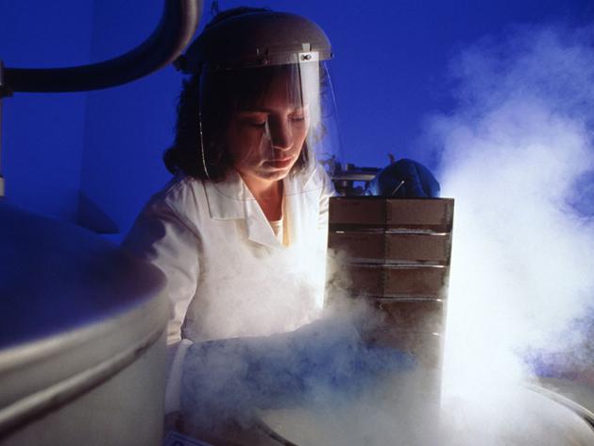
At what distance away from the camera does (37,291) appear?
29 cm

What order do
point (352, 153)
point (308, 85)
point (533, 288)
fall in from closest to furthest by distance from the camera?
1. point (308, 85)
2. point (533, 288)
3. point (352, 153)

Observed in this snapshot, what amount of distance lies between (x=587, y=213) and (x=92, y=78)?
192 centimetres

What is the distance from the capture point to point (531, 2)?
7.11 ft

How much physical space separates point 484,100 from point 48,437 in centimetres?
215

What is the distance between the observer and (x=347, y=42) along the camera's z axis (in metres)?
2.25

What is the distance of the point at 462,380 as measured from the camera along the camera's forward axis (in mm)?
985

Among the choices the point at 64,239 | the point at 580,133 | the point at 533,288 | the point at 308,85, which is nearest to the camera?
the point at 64,239

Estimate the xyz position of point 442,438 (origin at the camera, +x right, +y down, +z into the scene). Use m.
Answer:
(0.25, 0.37, 0.74)

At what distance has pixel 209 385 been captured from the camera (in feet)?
2.56

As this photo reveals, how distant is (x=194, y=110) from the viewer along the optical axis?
119cm

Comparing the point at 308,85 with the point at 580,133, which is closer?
the point at 308,85

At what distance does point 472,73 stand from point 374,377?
1.85 m

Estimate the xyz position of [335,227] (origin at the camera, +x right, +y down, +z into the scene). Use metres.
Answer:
(0.07, 0.01, 0.78)

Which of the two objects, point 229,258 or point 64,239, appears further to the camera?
point 229,258

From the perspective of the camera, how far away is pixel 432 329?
0.79 metres

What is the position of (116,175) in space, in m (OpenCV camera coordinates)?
(-1.09, -0.29, 2.67)

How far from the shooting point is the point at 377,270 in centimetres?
78

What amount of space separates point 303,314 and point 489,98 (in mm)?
1374

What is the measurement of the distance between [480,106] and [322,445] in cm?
179

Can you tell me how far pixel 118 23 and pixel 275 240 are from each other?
196 cm

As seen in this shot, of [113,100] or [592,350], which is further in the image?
[113,100]

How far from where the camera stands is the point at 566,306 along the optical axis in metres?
1.25
